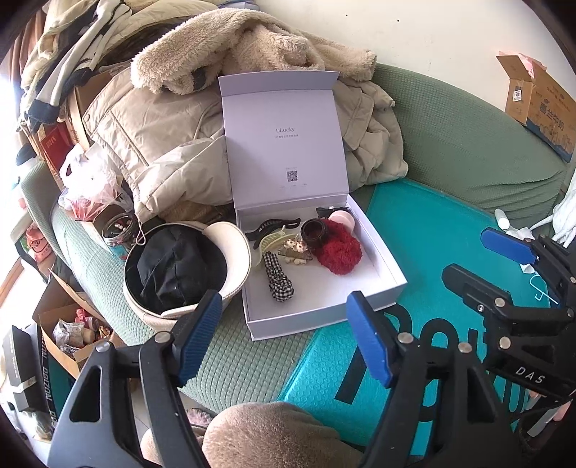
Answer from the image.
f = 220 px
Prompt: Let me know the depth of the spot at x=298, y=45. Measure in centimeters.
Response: About 29.7 cm from the camera.

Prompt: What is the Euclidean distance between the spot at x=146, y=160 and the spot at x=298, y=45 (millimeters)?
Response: approx 351 mm

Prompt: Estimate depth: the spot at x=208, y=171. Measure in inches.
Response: The spot at x=208, y=171 sits about 13.3 in away.

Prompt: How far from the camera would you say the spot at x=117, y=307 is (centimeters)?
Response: Looks like 30.7 cm.

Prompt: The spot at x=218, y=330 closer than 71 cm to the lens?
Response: yes

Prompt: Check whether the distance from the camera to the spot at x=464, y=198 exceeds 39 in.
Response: no

